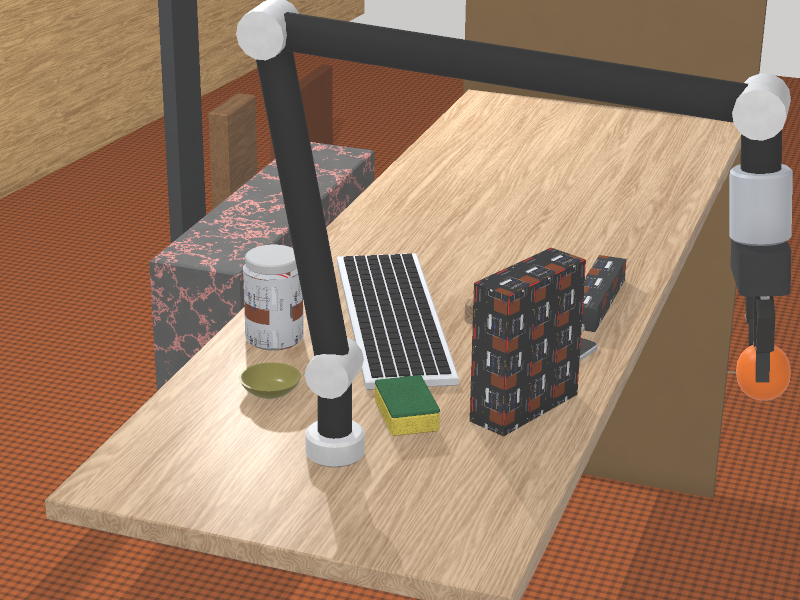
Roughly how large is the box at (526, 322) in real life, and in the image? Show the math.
Actual size ≈ 22.4 cm
Edges: (520, 426), (531, 256)
Size in pixels = √((531 - 520)² + (426 - 256)²) = 170 px
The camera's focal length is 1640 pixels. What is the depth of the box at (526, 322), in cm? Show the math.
Distance = focal length × actual size / size in pixels = 1640 × 22.4 / 170 = 216.1 cm
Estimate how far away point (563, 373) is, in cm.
221.1
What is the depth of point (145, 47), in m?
5.851
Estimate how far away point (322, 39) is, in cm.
185.7
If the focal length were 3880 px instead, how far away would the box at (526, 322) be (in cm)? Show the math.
Distance = focal length × actual size / size in pixels = 3880 × 22.4 / 170 = 511.2 cm
